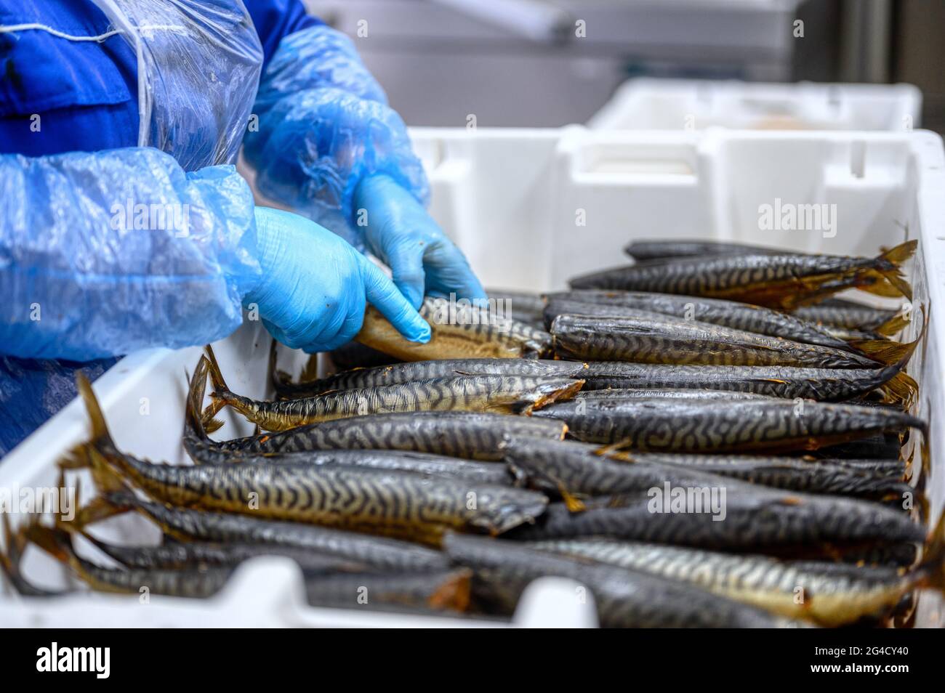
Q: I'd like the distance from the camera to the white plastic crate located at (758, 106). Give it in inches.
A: 63.5
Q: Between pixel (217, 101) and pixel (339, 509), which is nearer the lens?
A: pixel (339, 509)
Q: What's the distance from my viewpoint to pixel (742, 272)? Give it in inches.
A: 39.6
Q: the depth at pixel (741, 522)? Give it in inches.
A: 28.2
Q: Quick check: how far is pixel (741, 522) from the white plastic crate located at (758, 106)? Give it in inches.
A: 39.4
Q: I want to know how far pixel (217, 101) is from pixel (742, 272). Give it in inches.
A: 16.4
